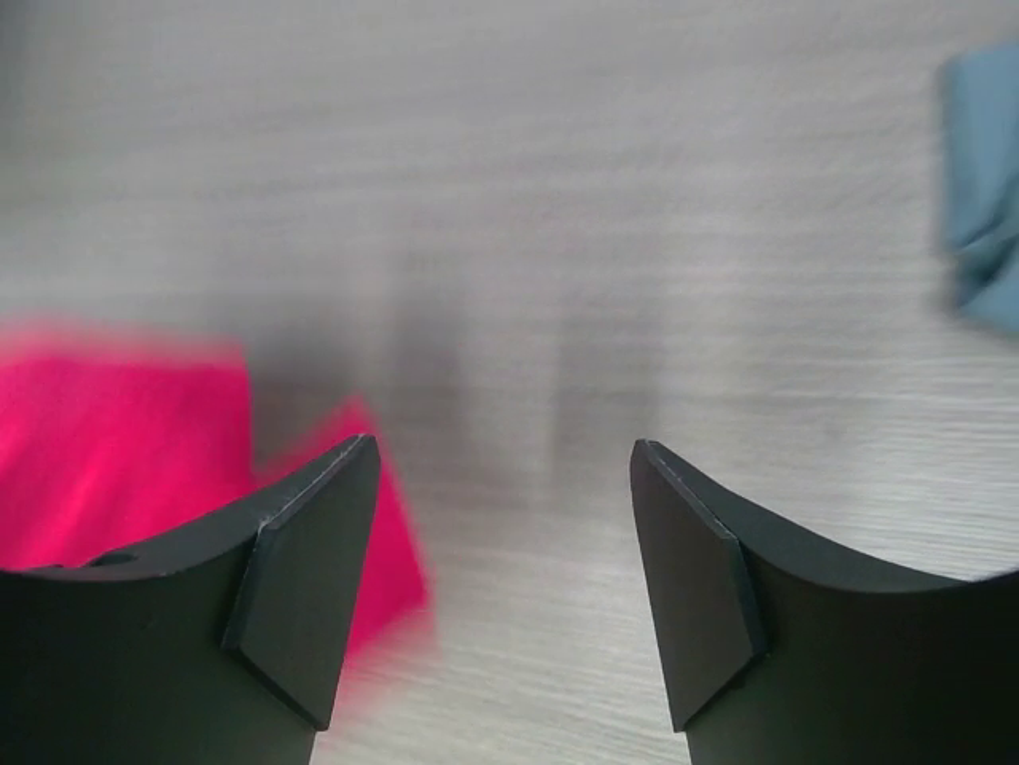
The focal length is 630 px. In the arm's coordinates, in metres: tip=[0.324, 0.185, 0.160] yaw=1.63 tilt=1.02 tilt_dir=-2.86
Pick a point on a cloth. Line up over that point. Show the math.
Cloth: pixel (981, 80)
Spot straight below the gripper: (615, 455)
Error right in the picture: about 0.150 m
Error up in the picture: about 0.150 m
Picture right, in the arm's axes = (cos(yaw), sin(yaw)) = (cos(1.63), sin(1.63)) = (-0.059, 0.998)
Picture up, in the arm's axes = (-sin(yaw), cos(yaw)) = (-0.998, -0.059)
Move = error right * picture right + error up * picture up = 0.150 * (-0.059, 0.998) + 0.150 * (-0.998, -0.059) = (-0.159, 0.141) m
New position = tip + move = (0.324, 0.185) + (-0.159, 0.141) = (0.165, 0.326) m
Length of the move = sqrt((-0.159)^2 + 0.141^2) = 0.213 m
Lined up before the move (within 0.02 m)? 0.213 >= 0.02, so no
